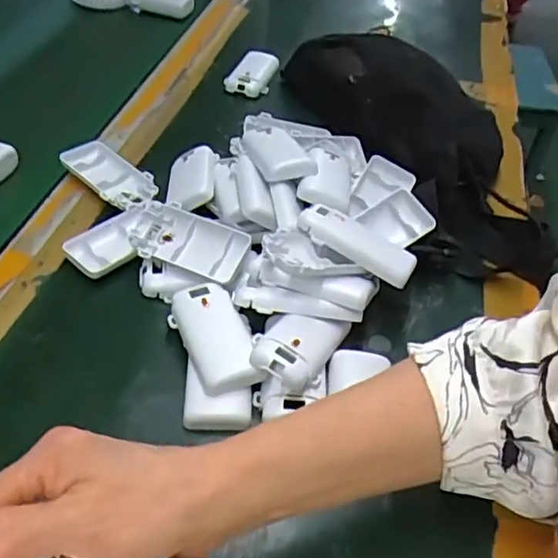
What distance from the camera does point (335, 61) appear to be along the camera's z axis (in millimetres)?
685

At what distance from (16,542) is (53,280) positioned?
0.933ft

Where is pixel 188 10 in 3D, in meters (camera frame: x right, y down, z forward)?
(-0.132, -0.393, 0.882)

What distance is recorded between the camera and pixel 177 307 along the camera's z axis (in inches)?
17.11

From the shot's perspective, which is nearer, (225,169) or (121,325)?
(121,325)

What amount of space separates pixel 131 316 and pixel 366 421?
9.32 inches

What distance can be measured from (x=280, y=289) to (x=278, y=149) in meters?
0.14

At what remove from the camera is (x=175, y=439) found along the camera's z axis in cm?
38.8

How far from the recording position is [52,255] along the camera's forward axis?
19.06 inches

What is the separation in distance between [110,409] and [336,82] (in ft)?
1.55

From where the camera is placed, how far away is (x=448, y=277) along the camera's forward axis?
0.50 meters

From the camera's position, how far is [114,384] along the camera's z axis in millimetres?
396

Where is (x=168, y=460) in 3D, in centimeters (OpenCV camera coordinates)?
(-4.5, 7.4, 24.4)

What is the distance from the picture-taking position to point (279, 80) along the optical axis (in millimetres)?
748

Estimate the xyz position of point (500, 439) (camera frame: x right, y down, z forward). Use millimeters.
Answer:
(105, 76, 286)

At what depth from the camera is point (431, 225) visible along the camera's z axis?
0.49m

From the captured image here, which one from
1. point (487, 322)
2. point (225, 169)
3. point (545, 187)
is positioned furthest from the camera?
point (545, 187)

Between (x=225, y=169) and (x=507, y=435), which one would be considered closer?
(x=507, y=435)

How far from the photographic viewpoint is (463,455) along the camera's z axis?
0.949 feet

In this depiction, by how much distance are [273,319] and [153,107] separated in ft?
1.24

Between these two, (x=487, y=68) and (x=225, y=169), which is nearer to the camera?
(x=225, y=169)

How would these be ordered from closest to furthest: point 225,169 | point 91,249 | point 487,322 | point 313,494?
point 313,494
point 487,322
point 91,249
point 225,169

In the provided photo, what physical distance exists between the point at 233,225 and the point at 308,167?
0.254 ft
